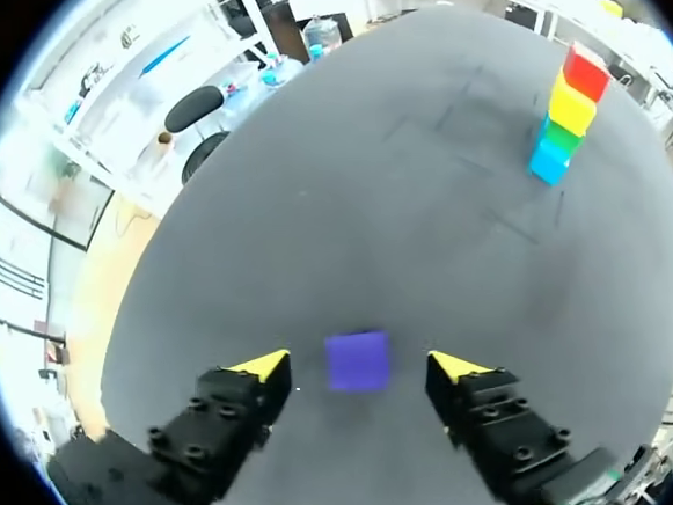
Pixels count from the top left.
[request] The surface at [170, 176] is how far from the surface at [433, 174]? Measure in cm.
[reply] ~137.2 cm
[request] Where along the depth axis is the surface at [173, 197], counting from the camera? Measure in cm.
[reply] ~114.6 cm
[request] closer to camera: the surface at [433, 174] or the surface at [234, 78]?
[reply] the surface at [433, 174]
